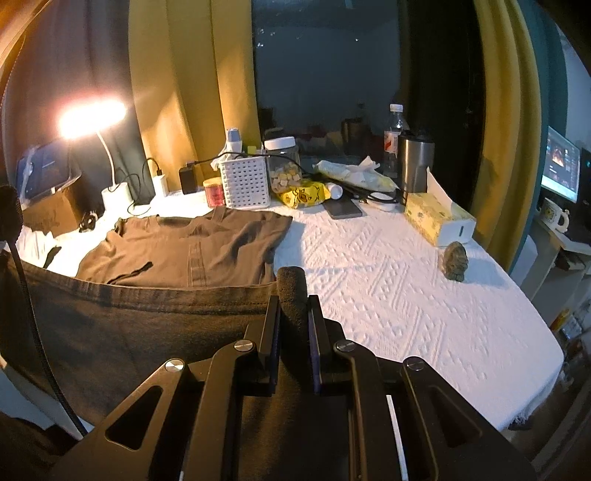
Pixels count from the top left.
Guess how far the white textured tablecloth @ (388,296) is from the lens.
25.2 centimeters
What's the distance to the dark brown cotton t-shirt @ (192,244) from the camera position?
36.5 centimeters
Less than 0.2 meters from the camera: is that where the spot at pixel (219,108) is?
No
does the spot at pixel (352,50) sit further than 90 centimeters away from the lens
No
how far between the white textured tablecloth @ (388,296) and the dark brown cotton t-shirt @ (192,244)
31.5 centimeters
